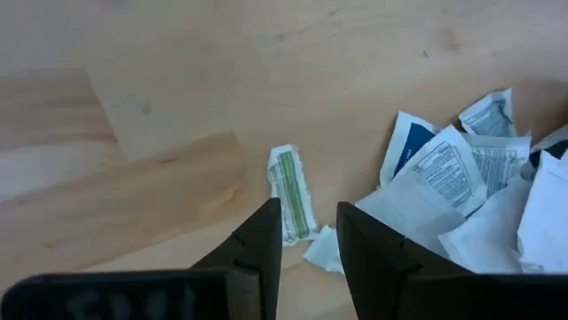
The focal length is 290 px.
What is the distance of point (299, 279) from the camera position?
17.4cm

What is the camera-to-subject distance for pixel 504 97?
0.171 meters

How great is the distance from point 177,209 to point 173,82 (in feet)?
0.195

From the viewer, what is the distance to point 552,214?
14.4cm

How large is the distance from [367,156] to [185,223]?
102 millimetres

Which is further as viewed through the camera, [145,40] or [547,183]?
[547,183]

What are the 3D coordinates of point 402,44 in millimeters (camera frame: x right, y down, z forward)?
(59, -60, 145)

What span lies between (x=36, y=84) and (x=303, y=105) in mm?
108

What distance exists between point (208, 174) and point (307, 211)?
0.187ft

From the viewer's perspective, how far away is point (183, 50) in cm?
11.8

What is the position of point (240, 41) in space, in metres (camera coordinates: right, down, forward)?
(-0.020, -0.052, 0.123)

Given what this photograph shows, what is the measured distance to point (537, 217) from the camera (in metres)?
0.140

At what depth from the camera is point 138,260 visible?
0.141m

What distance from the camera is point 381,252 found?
6.9 centimetres

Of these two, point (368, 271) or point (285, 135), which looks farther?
point (285, 135)

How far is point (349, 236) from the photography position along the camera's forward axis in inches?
3.57

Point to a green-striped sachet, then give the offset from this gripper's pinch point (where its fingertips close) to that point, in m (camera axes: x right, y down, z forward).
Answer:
[291,193], offset (-0.007, -0.003, 0.042)

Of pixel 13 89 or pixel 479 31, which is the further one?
pixel 479 31
